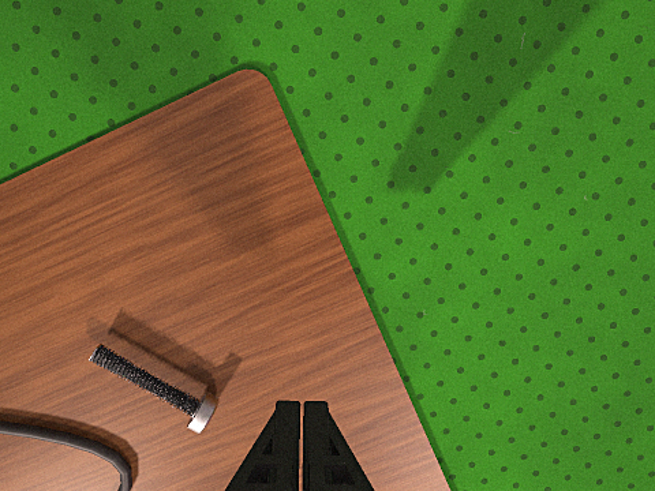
Query: Between point (441, 388) and point (378, 64), which is at greater depth?
Result: point (441, 388)
Query: From this vantage point, how far off is the bolt at (158, 388) (inches)? A rough figure will do. Write numbers in words.
Result: seven inches
Query: What's the depth to point (352, 389) (inches)? A rough figure will do. Write numbers in words.
Result: eight inches
Query: Kindly provide the distance between the bolt at (158, 388) and point (352, 389). (in inches) A rough figure will do. Write numbers in words.
Result: three inches
Query: What is the depth value of point (560, 232) (inches)? A rough figure will do. Write numbers in words.
Result: eight inches
Query: Does point (654, 317) lie beyond 12 inches of the camera? Answer yes or no.
Result: no
Query: How far does the camera sit from point (369, 162) (inches)? A rough figure will do. Write numbers in words.
Result: seven inches
